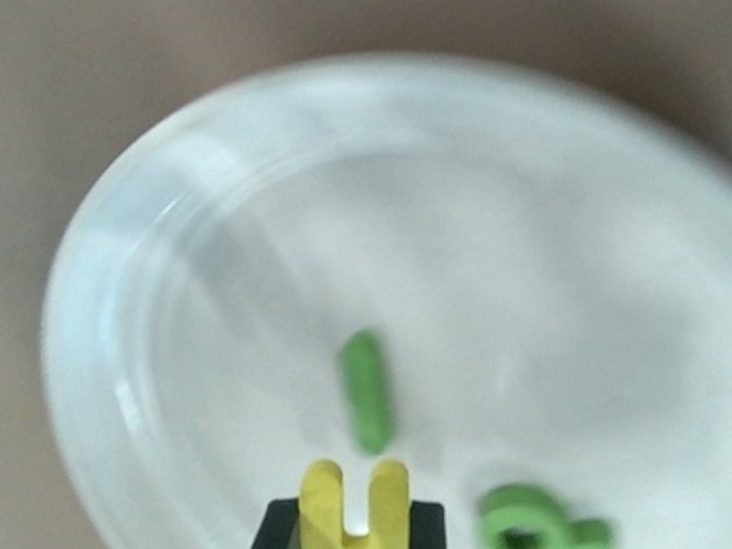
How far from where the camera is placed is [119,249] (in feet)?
0.584

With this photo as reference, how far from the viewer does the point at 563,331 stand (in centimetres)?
16.2

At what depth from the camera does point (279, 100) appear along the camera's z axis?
0.465 ft

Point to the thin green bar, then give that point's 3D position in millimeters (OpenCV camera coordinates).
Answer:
[367,393], at (1, 30, 182)

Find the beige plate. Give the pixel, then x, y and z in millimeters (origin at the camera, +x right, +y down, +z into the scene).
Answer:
[648,316], at (61, 9, 153)

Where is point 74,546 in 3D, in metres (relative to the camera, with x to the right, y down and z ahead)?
(-0.106, 0.099, 0.268)

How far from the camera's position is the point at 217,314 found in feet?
0.630

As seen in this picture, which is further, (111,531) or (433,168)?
(111,531)

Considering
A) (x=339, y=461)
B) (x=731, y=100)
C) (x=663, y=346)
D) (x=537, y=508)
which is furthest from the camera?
(x=339, y=461)

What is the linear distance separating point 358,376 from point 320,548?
45 millimetres

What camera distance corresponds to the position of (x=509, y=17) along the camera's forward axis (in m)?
0.143

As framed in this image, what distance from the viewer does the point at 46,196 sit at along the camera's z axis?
20.3 centimetres

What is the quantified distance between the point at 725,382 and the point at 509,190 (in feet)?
0.206

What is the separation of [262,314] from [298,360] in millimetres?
15

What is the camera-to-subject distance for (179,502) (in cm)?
22.0

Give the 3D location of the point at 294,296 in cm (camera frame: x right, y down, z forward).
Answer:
(-1.7, 0.5, 18.2)

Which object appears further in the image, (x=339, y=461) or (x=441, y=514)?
(x=339, y=461)

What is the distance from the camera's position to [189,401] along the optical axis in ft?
0.678

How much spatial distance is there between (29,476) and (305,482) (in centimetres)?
15.5
